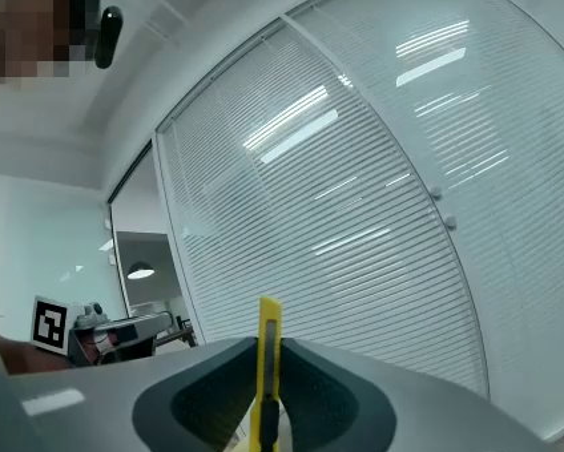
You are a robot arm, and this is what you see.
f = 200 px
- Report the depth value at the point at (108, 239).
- 4.9 feet
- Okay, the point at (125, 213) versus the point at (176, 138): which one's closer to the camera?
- the point at (176, 138)
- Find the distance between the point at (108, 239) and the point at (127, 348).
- 6.3 feet
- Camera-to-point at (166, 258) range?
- 8.8 feet
